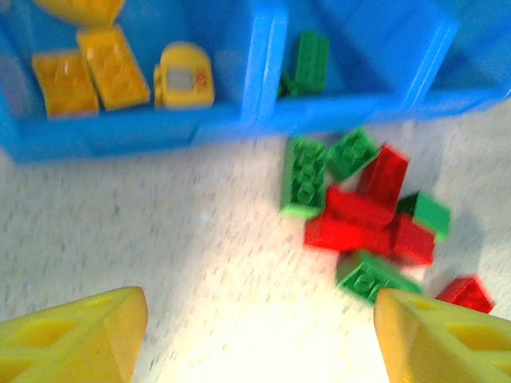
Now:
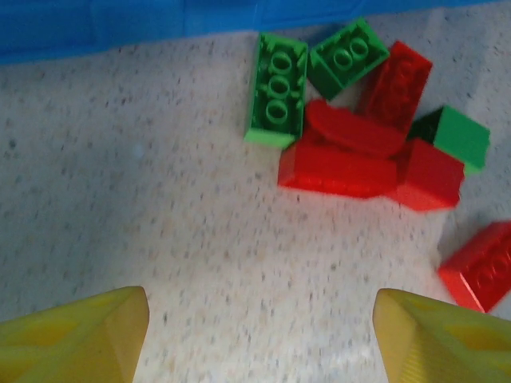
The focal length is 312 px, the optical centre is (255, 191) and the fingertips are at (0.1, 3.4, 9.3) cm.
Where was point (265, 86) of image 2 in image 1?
[298, 174]
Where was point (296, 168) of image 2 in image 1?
[321, 235]
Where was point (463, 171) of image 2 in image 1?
[435, 238]
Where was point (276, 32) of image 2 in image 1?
[304, 135]
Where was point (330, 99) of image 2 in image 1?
[341, 184]
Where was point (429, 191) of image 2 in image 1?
[412, 253]
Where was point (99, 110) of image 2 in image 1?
[177, 186]
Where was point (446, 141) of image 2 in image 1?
[422, 216]
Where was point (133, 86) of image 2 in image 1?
[201, 169]
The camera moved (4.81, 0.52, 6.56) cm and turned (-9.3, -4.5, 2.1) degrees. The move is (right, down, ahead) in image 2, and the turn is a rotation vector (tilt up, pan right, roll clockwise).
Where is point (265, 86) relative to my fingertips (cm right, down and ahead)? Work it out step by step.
Same point in image 1: (298, 174)
Lens distortion: small
With the camera's turn undone = (298, 174) rotated by (9.3, 4.5, -2.1) degrees = (323, 120)
Parallax in x = 323 − 265 = 58 px
Pixels from centre = 323 − 255 = 68 px
Depth = (focal length × move right − pixels from centre × move ahead) ÷ parallax = (312 × 4.81 − 68 × 6.56) ÷ 58 = (1500.72 − 446.08) ÷ 58 = 1054.64 ÷ 58 = 18.2 cm
Right of the camera = (x − centre x) × depth ÷ focal length = (265 − 255) × 18.2 ÷ 312 = 0.6 cm
Down from the camera = (y − centre y) × depth ÷ focal length = (86 − 191) × 18.2 ÷ 312 = -6.1 cm
From the fingertips = (right, down, depth) − fingertips = (0.6, -6.1, 18.2) − (0.1, 3.4, 9.3) = (0.5, -9.5, 8.9) cm
Between the fingers? no
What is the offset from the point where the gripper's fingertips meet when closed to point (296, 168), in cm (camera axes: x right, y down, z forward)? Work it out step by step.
Same point in image 1: (321, 235)
Lens distortion: small
With the camera's turn undone = (321, 235) rotated by (9.3, 4.5, -2.1) degrees = (347, 181)
Parallax in x = 347 − 296 = 51 px
Pixels from centre = 347 − 255 = 92 px
Depth = (focal length × move right − pixels from centre × move ahead) ÷ parallax = (312 × 4.81 − 92 × 6.56) ÷ 51 = (1500.72 − 603.52) ÷ 51 = 897.2 ÷ 51 = 17.6 cm
Right of the camera = (x − centre x) × depth ÷ focal length = (296 − 255) × 17.6 ÷ 312 = 2.3 cm
Down from the camera = (y − centre y) × depth ÷ focal length = (168 − 191) × 17.6 ÷ 312 = -1.3 cm
From the fingertips = (right, down, depth) − fingertips = (2.3, -1.3, 17.6) − (0.1, 3.4, 9.3) = (2.2, -4.7, 8.3) cm
Between the fingers? no
